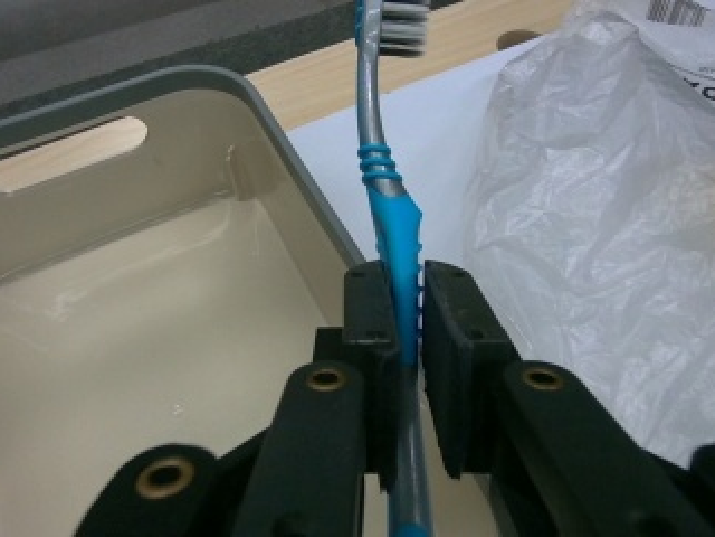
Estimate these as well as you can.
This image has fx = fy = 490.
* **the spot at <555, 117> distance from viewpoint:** 23.8 centimetres.
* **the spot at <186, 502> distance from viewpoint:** 5.3 centimetres.
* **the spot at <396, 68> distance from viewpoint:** 39.5 centimetres.
